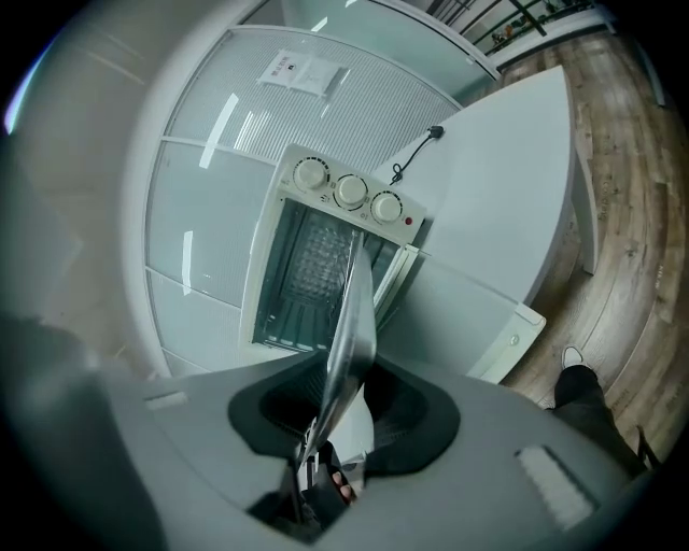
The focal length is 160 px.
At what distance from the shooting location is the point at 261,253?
24.3 centimetres

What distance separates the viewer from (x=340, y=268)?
20.65 inches

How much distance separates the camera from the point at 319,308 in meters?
0.546

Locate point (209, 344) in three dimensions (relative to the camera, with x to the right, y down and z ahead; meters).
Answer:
(-1.338, 0.695, 1.224)

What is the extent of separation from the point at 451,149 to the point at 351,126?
837mm

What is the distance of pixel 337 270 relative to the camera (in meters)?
0.528

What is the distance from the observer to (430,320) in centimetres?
20.6

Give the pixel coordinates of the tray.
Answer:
(352, 322)

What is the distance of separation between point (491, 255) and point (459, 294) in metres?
0.059

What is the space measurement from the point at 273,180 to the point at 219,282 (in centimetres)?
120.2

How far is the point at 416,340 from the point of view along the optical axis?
0.714 feet

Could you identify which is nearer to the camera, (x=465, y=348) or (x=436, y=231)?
(x=465, y=348)

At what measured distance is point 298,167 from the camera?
19.2cm

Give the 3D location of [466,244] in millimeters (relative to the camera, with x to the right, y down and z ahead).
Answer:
(156, -38, 182)

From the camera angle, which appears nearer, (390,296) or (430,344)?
(430,344)

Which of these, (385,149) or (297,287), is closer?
(297,287)

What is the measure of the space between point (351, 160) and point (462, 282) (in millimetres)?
969

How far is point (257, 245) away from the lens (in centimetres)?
23.6
